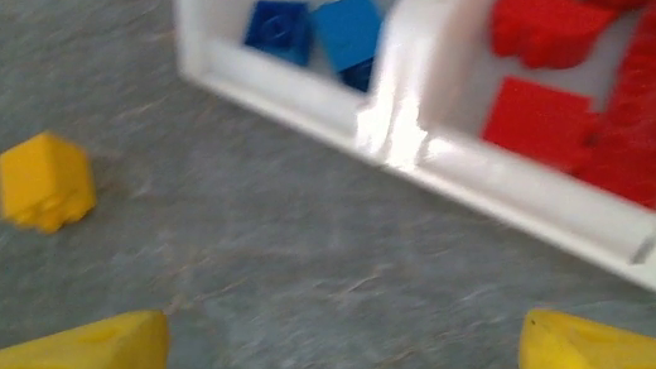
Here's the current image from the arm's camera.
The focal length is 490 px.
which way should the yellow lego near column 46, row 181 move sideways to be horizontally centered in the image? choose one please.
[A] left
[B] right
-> [B] right
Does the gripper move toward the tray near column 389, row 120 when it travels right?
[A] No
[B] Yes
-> [B] Yes
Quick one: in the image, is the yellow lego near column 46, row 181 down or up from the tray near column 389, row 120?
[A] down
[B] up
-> [A] down
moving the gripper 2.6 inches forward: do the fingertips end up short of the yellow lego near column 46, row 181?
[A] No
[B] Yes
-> [B] Yes
